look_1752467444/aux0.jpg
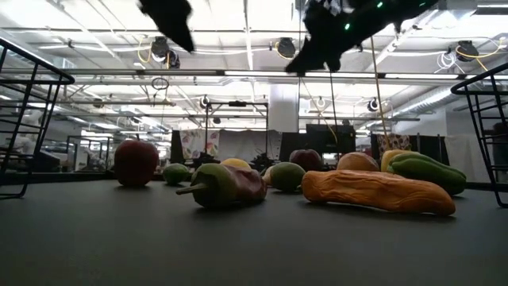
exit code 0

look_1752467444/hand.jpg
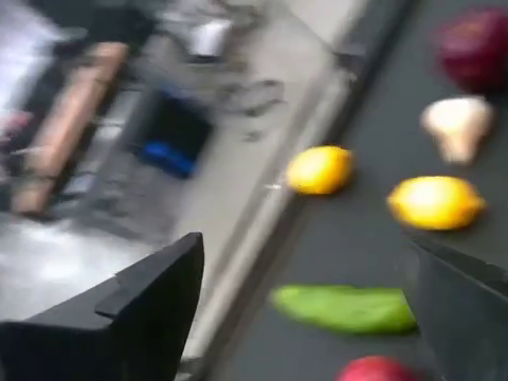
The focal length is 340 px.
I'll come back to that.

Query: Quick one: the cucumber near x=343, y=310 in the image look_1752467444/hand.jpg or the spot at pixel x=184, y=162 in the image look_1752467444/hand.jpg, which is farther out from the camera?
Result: the spot at pixel x=184, y=162 in the image look_1752467444/hand.jpg
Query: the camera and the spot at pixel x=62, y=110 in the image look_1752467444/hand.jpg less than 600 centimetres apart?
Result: yes
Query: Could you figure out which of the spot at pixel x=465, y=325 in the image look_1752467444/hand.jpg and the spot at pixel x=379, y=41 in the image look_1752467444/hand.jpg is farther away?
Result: the spot at pixel x=379, y=41 in the image look_1752467444/hand.jpg
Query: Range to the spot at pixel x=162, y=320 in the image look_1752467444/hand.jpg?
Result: ~8 centimetres
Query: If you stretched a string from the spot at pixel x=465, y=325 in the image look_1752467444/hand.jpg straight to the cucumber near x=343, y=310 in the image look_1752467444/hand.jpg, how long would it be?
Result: ~27 centimetres
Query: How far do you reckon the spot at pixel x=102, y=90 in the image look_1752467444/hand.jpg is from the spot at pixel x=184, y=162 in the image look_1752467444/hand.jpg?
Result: ~73 centimetres
